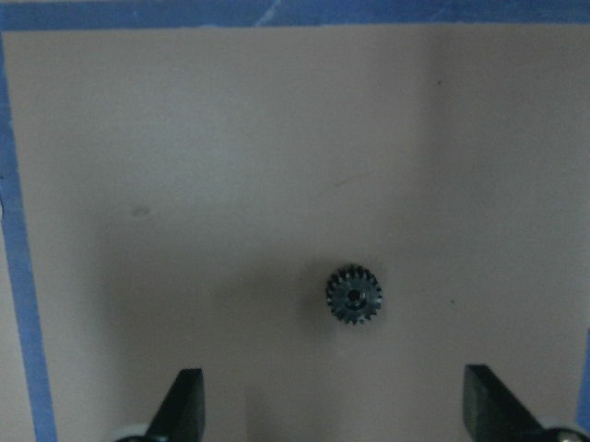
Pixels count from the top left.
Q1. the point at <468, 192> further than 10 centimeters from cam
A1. Yes.

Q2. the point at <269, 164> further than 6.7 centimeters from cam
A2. Yes.

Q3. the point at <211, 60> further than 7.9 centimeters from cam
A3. Yes.

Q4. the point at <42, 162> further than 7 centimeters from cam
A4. Yes.

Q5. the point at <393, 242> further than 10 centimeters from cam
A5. Yes.

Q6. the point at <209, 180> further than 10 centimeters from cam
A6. Yes.

